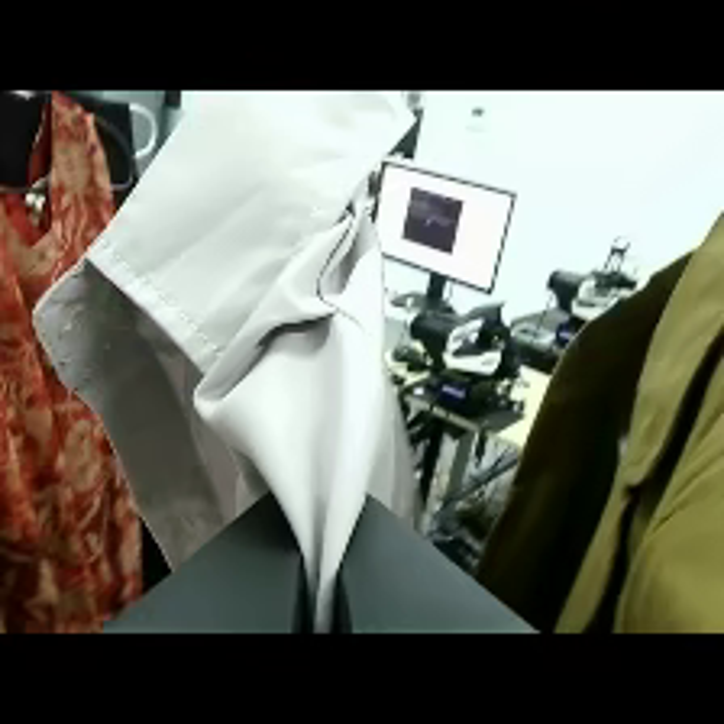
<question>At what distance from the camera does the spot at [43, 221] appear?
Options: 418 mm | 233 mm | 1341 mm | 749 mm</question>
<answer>749 mm</answer>
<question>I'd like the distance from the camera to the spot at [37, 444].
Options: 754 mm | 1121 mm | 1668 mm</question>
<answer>754 mm</answer>
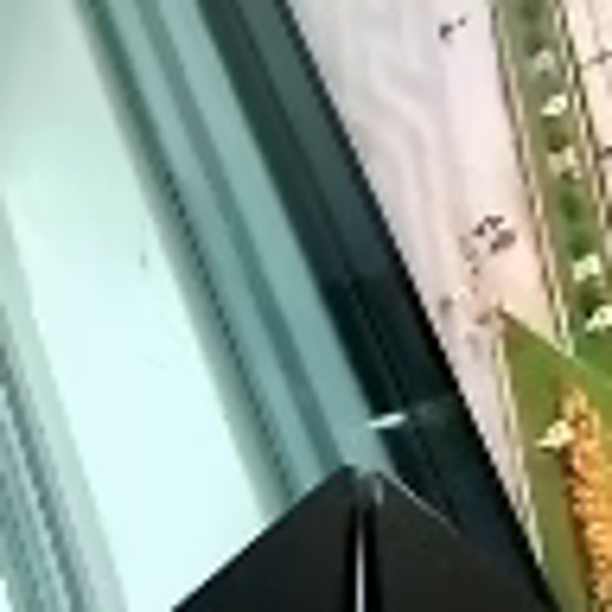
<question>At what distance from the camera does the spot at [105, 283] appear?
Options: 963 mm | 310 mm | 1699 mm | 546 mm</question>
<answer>546 mm</answer>
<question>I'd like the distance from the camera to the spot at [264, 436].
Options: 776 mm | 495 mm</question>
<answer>495 mm</answer>
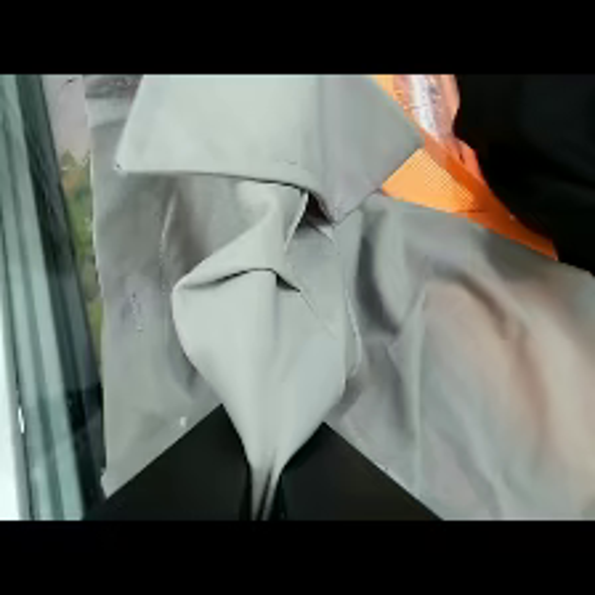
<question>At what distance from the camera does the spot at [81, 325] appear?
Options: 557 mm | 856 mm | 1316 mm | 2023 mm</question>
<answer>557 mm</answer>
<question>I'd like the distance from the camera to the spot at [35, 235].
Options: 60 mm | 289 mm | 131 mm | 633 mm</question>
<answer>633 mm</answer>
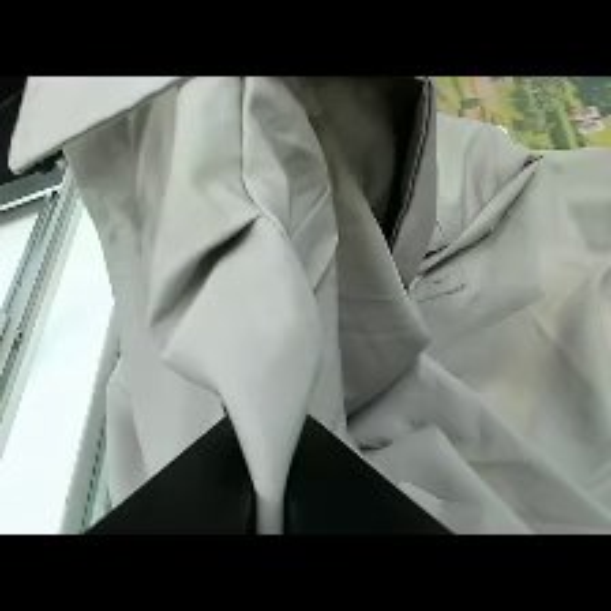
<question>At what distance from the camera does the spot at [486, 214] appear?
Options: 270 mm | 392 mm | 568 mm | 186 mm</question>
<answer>392 mm</answer>
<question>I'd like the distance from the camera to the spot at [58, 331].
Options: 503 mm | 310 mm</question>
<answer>503 mm</answer>
